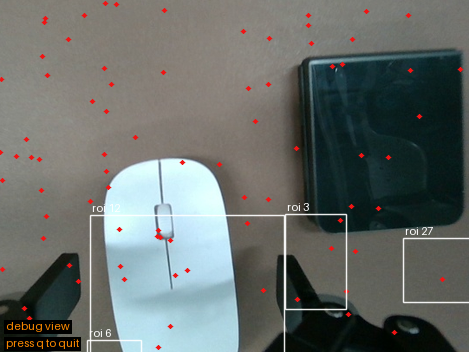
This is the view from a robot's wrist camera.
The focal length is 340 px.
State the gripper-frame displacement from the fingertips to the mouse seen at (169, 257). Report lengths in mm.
left: 3 mm / up: 16 mm / back: 16 mm
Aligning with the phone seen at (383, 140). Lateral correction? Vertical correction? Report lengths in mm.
right: 96 mm / up: 66 mm
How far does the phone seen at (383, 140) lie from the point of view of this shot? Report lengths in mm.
156 mm
